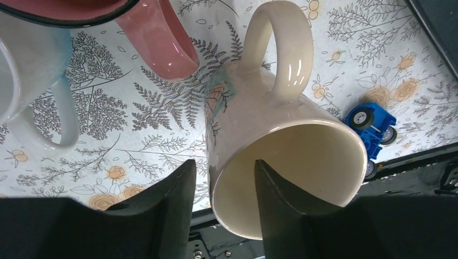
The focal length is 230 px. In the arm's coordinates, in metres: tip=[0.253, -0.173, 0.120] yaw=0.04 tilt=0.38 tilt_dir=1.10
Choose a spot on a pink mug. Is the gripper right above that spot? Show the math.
Pink mug: at (147, 19)
Spot straight below the gripper: (210, 105)
Gap right in the picture ≈ -0.035 m
Gap up in the picture ≈ 0.084 m
Picture right, in the arm's axes = (cos(yaw), sin(yaw)) = (cos(0.04), sin(0.04)) = (0.999, 0.040)
Picture up, in the arm's axes = (-sin(yaw), cos(yaw)) = (-0.040, 0.999)
Move = gap right × picture right + gap up × picture up = -0.035 × (0.999, 0.040) + 0.084 × (-0.040, 0.999) = (-0.038, 0.083) m
Goal = tip + move = (0.253, -0.173) + (-0.038, 0.083) = (0.215, -0.090) m
Length of the move = √((-0.038)² + 0.083²) = 0.091 m
Lined up (within 0.02 m)? 0.091 ≥ 0.02, so no
